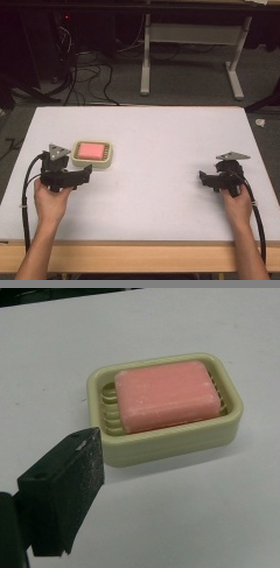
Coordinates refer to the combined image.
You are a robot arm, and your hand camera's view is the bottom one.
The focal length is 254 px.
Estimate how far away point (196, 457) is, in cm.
21.3
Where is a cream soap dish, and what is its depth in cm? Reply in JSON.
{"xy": [161, 443], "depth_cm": 19.4}
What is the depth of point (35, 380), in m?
0.26
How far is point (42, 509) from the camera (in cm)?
6.4
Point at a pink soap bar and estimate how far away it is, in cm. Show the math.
Location: (166, 395)
Endpoints: (117, 403), (215, 387)
Size in pixels = √((215 − 117)² + (403 − 387)²) = 99 px
Real size ≈ 7.6 cm
Depth = focal length × real size ÷ size in pixels = 254 × 7.6 ÷ 99 = 19.5 cm
